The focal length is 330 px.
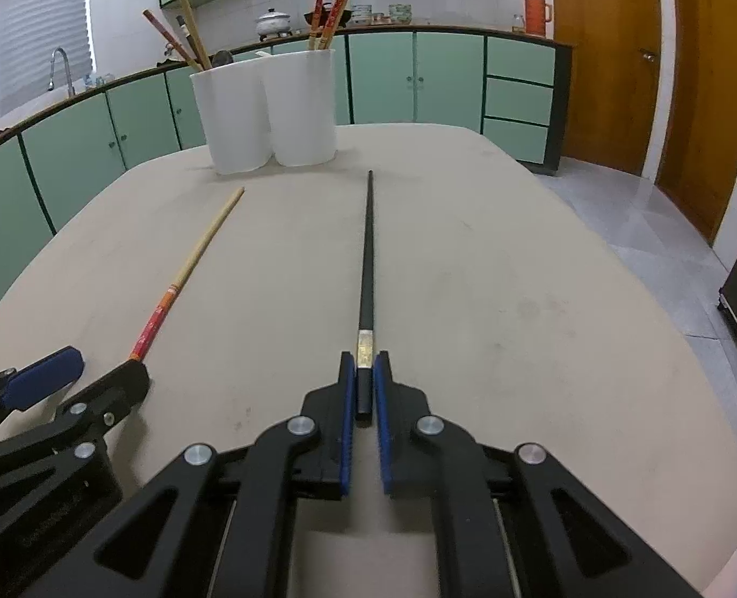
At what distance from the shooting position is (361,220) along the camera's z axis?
0.741 feet

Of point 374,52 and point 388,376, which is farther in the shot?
point 374,52

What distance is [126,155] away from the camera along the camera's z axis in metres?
1.176

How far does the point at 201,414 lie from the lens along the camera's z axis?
0.118 m

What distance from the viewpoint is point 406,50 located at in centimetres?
133.5

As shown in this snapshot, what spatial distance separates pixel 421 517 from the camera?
0.291 ft

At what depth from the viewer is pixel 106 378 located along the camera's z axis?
3.92 inches

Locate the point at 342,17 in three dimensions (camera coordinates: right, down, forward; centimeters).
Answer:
(-15.2, -171.0, 146.1)

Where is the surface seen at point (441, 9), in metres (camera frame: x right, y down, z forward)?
(0.483, -1.836, 1.456)

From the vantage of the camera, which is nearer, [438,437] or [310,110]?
[438,437]

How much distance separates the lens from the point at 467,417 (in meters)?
0.115

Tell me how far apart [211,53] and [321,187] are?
283.1 centimetres

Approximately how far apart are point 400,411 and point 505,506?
42mm

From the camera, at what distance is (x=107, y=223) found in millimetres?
270

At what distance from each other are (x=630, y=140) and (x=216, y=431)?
108.74 inches

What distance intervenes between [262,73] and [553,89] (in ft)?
5.528

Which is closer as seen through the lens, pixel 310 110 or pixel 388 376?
pixel 388 376

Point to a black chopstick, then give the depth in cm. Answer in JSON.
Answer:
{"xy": [368, 253], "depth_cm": 18.9}
